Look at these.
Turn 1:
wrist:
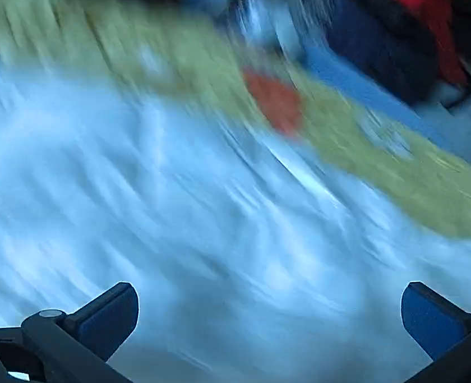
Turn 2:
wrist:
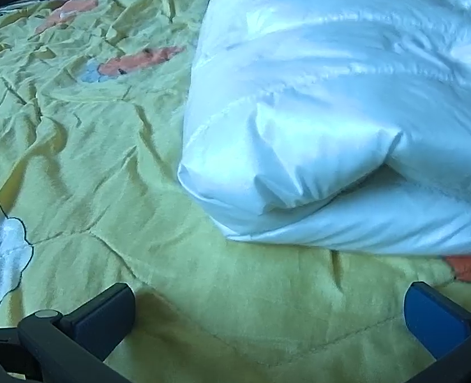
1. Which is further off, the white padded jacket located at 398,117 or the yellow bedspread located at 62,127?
The yellow bedspread.
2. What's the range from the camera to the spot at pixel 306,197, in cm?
14.2 centimetres.
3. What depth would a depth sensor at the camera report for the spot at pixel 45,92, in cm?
30.4 centimetres.
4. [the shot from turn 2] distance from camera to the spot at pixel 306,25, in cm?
17.6 centimetres.
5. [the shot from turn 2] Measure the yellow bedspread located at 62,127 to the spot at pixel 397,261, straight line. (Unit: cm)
21.8 centimetres.
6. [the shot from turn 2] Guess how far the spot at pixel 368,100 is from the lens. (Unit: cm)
12.9 centimetres.
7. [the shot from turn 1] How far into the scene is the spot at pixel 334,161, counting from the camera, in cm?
44.3 centimetres.
